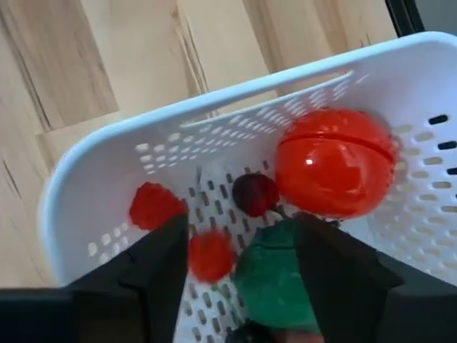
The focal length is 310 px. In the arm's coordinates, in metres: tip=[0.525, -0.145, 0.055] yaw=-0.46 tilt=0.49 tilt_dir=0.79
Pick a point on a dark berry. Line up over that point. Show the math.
Dark berry: pixel (252, 193)
Spot straight below the gripper: (220, 221)
Offset right in the picture ≈ 0.015 m
Offset up in the picture ≈ 0.014 m
Picture right, in the arm's axes = (cos(yaw), sin(yaw)) = (cos(-0.46), sin(-0.46)) = (0.896, -0.444)
Picture up, in the arm's axes = (-sin(yaw), cos(yaw)) = (0.444, 0.896)
Move = offset right × picture right + offset up × picture up = 0.015 × (0.896, -0.444) + 0.014 × (0.444, 0.896) = (0.020, 0.006) m
Goal = tip + move = (0.525, -0.145) + (0.020, 0.006) = (0.545, -0.139) m
Length of the move = √(0.020² + 0.006²) = 0.021 m
Lined up before moving (within 0.02 m)? 0.021 ≥ 0.02, so no
